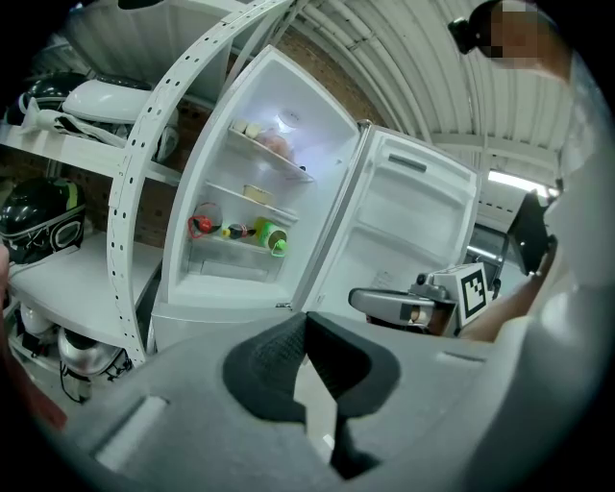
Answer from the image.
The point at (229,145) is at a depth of 54.6 cm.
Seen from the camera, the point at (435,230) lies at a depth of 37.1 cm.
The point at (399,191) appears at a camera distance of 41.2 cm.
